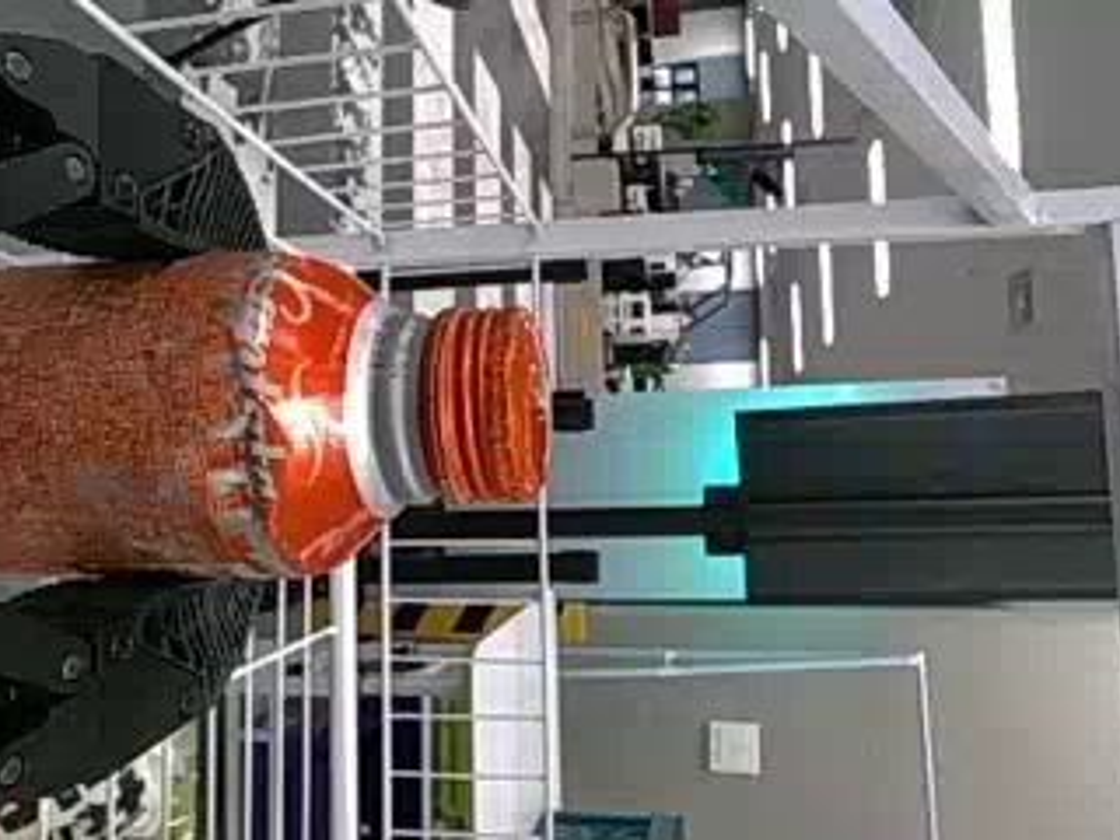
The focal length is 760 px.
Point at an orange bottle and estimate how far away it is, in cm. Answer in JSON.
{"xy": [190, 414], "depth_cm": 12.3}
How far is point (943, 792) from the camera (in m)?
1.78
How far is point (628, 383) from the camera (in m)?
7.86
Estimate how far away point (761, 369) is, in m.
7.65
